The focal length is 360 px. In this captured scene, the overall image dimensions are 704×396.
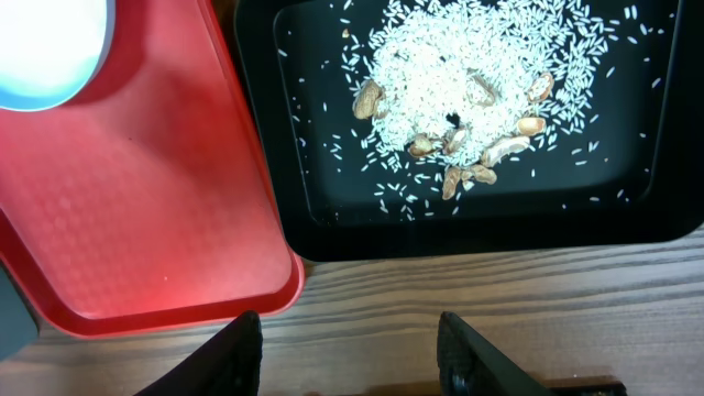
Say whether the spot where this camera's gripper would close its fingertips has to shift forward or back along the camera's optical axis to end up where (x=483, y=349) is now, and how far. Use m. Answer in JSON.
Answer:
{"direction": "back", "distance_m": 0.024}

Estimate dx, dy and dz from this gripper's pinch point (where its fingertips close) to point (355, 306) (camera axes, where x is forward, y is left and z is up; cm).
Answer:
(22.5, -0.7, -6.3)

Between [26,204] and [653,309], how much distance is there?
0.551 meters

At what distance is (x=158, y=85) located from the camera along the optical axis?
0.269 meters

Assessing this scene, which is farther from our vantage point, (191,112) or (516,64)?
(191,112)

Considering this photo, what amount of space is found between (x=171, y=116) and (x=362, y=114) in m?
0.150

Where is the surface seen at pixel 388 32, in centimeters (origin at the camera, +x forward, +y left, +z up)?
(23.1, -2.6, 10.7)

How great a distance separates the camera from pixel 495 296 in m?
0.296

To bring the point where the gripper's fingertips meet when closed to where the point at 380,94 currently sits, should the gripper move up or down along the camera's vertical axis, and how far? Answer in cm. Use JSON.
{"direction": "up", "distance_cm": 10.5}

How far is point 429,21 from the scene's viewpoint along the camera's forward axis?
8.86 inches

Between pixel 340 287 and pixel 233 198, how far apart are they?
119 mm

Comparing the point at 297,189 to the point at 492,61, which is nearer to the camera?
the point at 492,61

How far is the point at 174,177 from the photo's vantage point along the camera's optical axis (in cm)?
29.6

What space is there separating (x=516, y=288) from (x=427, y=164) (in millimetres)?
131

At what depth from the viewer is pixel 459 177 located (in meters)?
0.258

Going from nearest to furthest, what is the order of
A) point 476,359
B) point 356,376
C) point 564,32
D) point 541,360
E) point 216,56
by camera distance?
point 476,359
point 564,32
point 216,56
point 541,360
point 356,376

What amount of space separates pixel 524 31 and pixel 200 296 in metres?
0.342

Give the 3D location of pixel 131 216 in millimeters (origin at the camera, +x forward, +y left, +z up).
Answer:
(317, 194, -17)

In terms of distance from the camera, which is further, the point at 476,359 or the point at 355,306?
the point at 355,306

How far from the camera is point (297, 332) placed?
1.120ft

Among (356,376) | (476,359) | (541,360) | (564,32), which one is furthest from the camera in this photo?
(356,376)

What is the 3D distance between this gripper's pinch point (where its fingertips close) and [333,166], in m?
0.187

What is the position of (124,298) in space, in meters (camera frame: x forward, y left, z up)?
(0.357, 0.226, -0.102)

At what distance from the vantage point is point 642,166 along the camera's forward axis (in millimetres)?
240

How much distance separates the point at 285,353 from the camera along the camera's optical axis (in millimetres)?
355

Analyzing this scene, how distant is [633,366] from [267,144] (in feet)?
1.155

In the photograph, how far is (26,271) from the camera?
352mm
